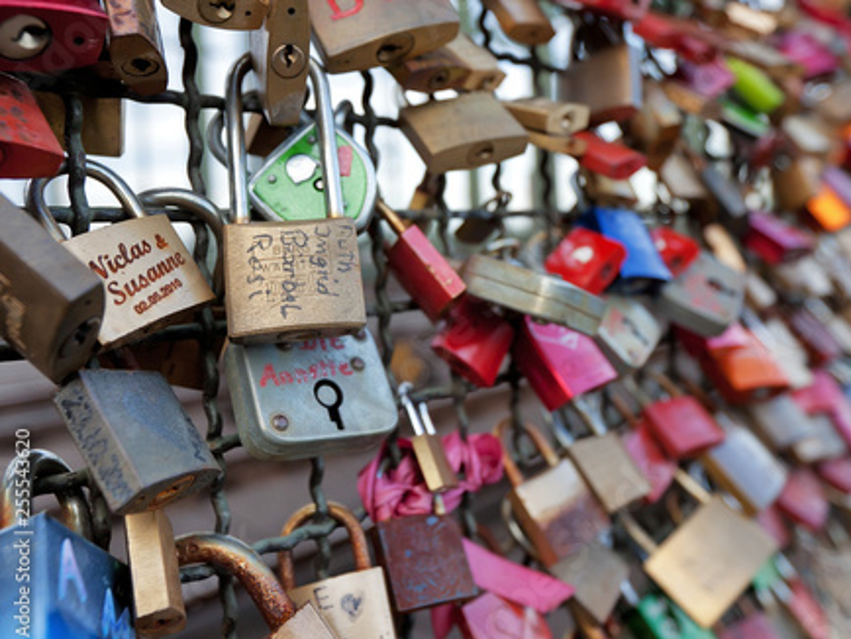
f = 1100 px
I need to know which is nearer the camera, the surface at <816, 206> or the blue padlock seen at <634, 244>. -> blue padlock seen at <634, 244>
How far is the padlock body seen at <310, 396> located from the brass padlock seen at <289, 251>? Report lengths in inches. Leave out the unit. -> 1.8
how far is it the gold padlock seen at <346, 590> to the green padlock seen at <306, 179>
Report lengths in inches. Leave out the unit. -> 5.0
